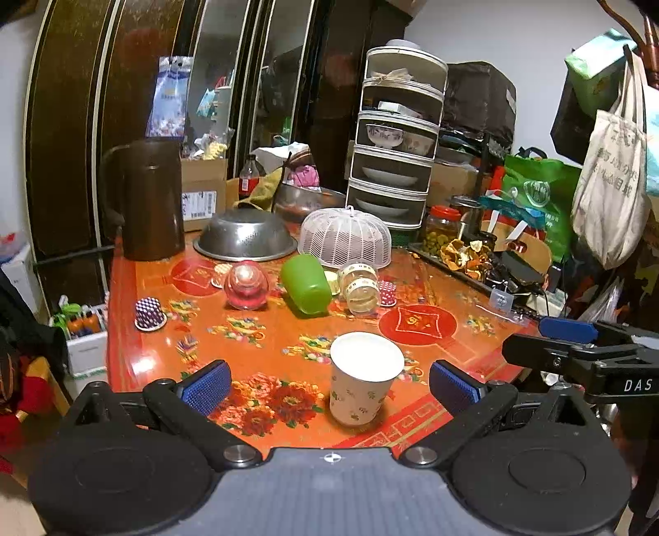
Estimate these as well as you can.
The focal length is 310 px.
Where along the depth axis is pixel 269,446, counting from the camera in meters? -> 0.263 meters
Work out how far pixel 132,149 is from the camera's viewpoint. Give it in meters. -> 0.475 meters
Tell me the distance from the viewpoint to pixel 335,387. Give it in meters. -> 0.278 meters
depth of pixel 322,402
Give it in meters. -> 0.326 meters
